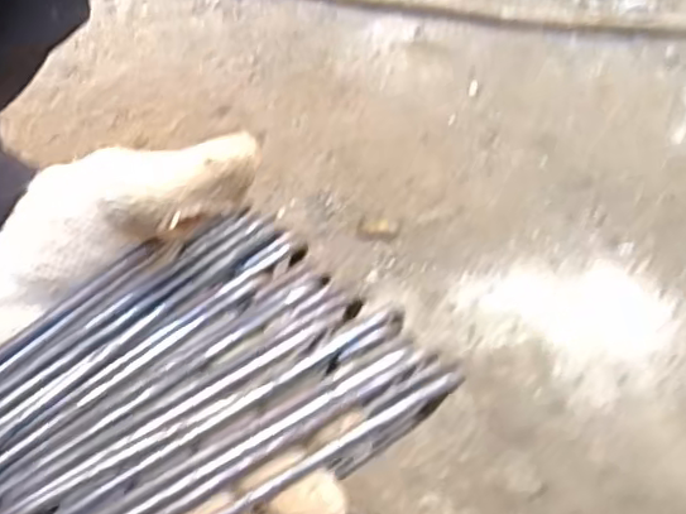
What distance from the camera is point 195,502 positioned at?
0.797 ft

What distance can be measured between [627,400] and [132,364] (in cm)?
44.3

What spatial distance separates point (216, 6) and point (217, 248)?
1.405 feet

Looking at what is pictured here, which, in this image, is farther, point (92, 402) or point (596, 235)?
point (596, 235)

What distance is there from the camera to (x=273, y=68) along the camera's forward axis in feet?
2.108

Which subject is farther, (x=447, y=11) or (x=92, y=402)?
(x=447, y=11)

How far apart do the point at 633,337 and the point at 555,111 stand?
0.190 m

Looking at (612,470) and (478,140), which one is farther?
(478,140)

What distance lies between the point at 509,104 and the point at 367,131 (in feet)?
0.399

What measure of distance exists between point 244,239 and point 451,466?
0.329 m

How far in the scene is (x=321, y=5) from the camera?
66.5cm

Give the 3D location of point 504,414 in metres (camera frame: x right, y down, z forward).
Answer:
(0.112, 0.112, 0.580)

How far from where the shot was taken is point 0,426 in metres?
0.247

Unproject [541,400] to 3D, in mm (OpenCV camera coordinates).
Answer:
(139, 103, 588)

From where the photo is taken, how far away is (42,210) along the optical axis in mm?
253

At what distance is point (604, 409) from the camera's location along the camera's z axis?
59.5 centimetres

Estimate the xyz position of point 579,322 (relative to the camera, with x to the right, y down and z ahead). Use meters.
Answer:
(0.173, 0.049, 0.617)

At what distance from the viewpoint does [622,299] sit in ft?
2.088

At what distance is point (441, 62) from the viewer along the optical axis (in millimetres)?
661

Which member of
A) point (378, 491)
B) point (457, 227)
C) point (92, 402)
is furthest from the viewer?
point (457, 227)

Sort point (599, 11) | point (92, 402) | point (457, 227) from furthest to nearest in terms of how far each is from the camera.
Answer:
point (599, 11) > point (457, 227) > point (92, 402)

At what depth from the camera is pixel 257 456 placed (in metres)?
0.249

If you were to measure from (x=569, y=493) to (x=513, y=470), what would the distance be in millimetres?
40
